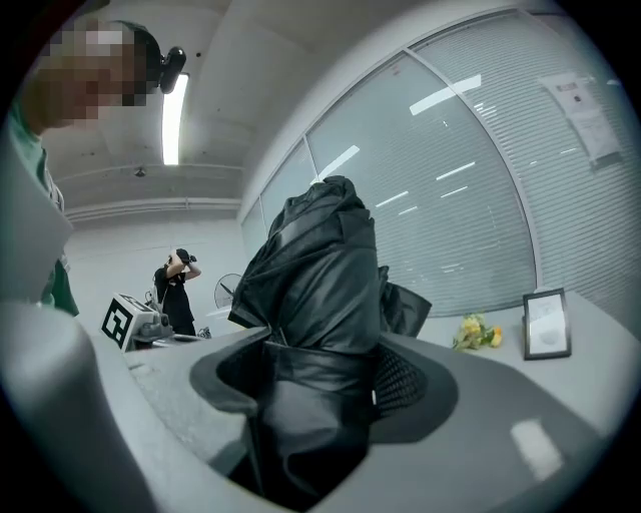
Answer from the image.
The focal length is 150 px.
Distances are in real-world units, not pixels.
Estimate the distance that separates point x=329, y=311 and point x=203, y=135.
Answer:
approximately 3.42 m
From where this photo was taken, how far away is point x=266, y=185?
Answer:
approximately 1.90 m
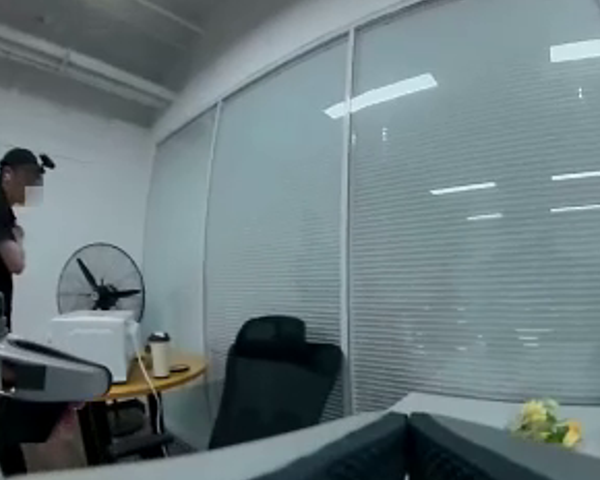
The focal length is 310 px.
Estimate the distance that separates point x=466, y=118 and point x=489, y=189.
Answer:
approximately 0.29 m
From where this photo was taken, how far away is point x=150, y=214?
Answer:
approximately 2.90 m
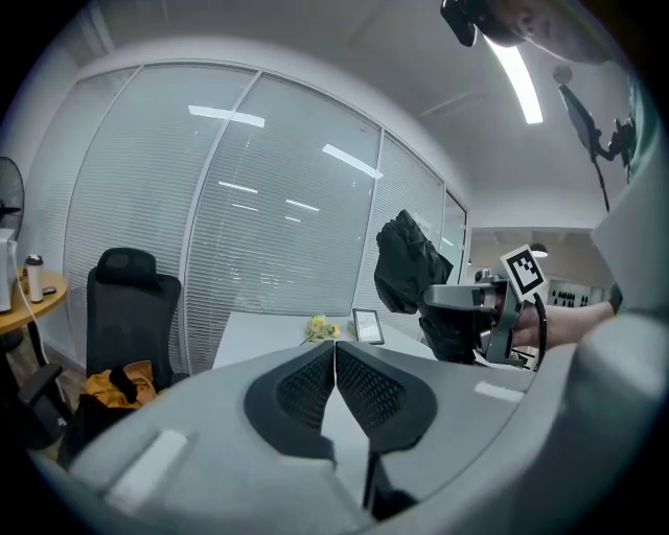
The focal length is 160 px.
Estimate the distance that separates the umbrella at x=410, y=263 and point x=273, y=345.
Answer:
approximately 0.62 m
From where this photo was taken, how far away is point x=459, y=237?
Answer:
approximately 2.11 m
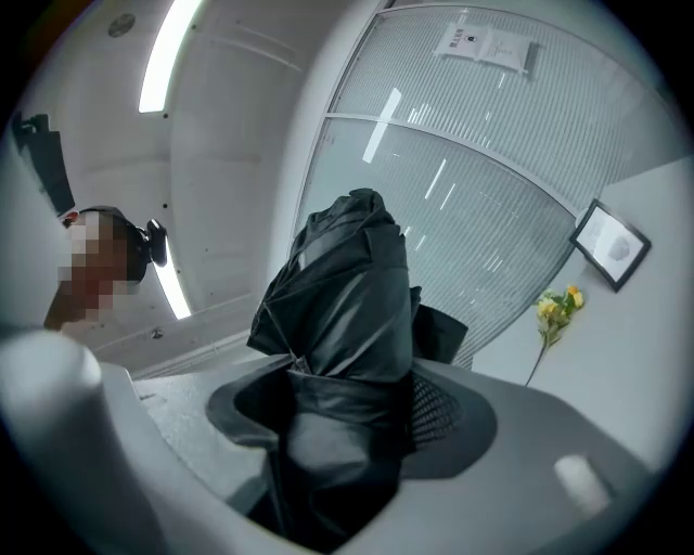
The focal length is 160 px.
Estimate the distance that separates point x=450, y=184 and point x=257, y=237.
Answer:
approximately 2.54 m
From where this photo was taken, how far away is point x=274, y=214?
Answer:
approximately 1.79 m
